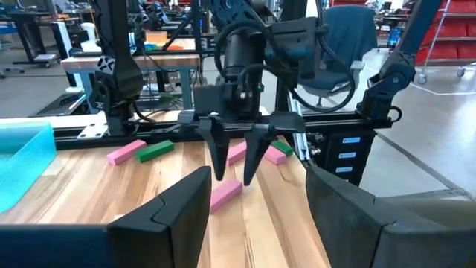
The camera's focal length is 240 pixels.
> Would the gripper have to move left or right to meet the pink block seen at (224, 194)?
Left
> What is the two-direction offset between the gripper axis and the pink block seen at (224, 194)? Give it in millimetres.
33 millimetres to the left / 154 millimetres down
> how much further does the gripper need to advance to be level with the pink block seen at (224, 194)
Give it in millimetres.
~219 millimetres
